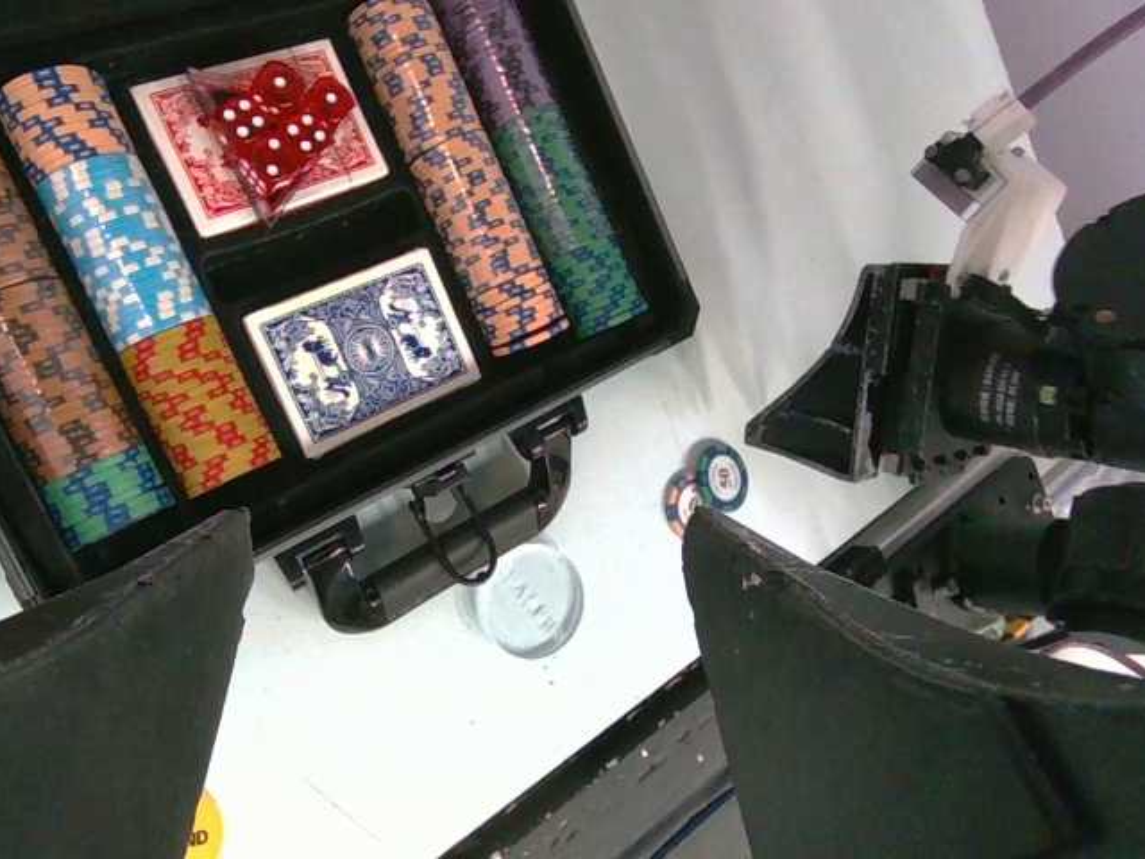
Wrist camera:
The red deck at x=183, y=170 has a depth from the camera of 12.3 in.
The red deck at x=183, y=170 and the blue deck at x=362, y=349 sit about 4.0 in from each other.
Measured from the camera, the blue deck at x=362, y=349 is 13.2 in away.
